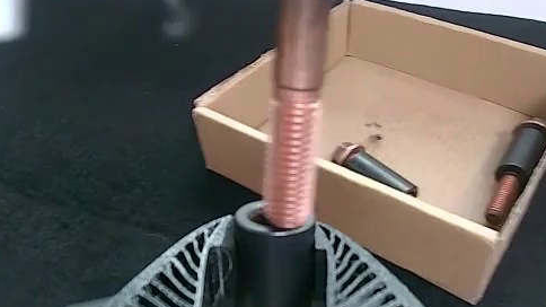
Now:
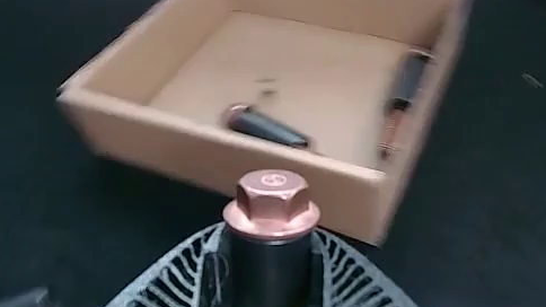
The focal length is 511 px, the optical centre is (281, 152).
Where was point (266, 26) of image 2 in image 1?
[380, 74]
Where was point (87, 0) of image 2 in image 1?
[212, 26]
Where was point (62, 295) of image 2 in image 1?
hidden
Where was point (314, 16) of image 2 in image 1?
[429, 72]
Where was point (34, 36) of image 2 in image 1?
[162, 52]
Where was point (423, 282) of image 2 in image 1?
out of view
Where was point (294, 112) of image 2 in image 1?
[401, 160]
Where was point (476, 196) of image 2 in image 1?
out of view
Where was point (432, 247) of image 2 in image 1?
out of view
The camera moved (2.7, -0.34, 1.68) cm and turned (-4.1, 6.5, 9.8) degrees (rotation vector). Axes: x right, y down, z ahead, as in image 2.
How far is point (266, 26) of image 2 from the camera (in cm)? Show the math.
Same point in image 1: (380, 74)
Lens distortion: small
With the camera's turn undone = (380, 74) rotated by (4.1, -6.5, -9.8) degrees = (304, 27)
Parallax in x = 304 - 266 = 38 px
Pixels from centre = 304 - 281 = 23 px
Depth = (focal length × move right - pixels from centre × move ahead) / parallax = (511 × 2.7 - 23 × 1.68) / 38 = (1379.7 - 38.64) / 38 = 1341.06 / 38 = 35.3 cm
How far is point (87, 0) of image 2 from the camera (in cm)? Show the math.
Same point in image 1: (212, 26)
Lens distortion: small
With the camera's turn undone = (212, 26) rotated by (4.1, -6.5, -9.8) degrees = (125, 2)
Parallax in x = 125 - 87 = 38 px
Pixels from centre = 125 - 281 = -156 px
Depth = (focal length × move right - pixels from centre × move ahead) / parallax = (511 × 2.7 - (-156) × 1.68) / 38 = (1379.7 - (-262.08)) / 38 = 1641.78 / 38 = 43.2 cm
